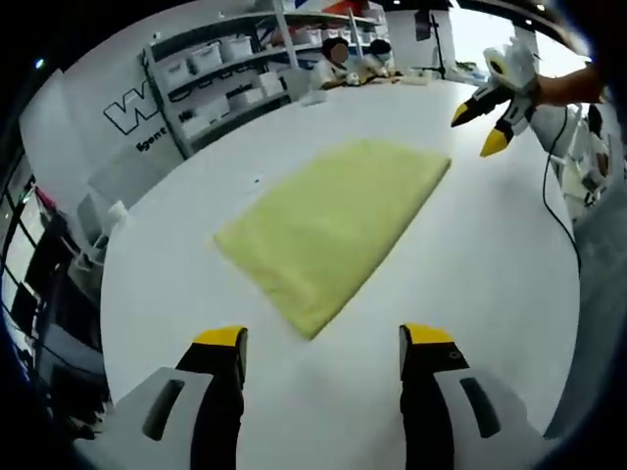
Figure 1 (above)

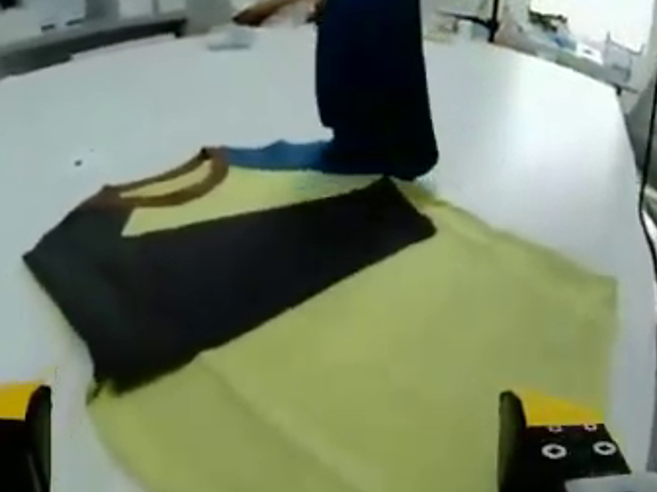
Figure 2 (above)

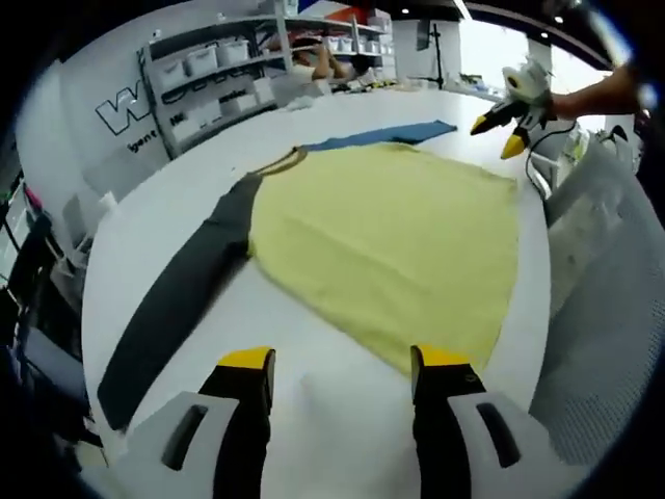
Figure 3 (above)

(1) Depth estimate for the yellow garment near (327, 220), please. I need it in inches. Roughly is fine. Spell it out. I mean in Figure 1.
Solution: ten inches
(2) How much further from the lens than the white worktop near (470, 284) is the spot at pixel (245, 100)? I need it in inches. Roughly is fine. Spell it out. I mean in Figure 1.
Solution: sixty-five inches
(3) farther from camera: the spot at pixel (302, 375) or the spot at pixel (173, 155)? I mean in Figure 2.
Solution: the spot at pixel (173, 155)
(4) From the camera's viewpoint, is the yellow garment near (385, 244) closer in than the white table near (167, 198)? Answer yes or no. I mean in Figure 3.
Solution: yes
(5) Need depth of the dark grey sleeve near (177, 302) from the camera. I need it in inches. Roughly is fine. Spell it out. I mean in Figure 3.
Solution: eight inches
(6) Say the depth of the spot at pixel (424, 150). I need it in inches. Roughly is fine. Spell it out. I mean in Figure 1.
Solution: fourteen inches
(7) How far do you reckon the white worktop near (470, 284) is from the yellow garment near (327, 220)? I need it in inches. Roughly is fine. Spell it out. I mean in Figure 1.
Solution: seven inches
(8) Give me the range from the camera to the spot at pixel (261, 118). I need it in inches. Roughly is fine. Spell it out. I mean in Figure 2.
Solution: twenty-two inches
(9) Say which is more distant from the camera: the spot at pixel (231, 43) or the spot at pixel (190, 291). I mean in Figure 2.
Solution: the spot at pixel (231, 43)
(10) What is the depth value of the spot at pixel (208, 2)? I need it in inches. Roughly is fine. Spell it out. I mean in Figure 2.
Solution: sixty-seven inches
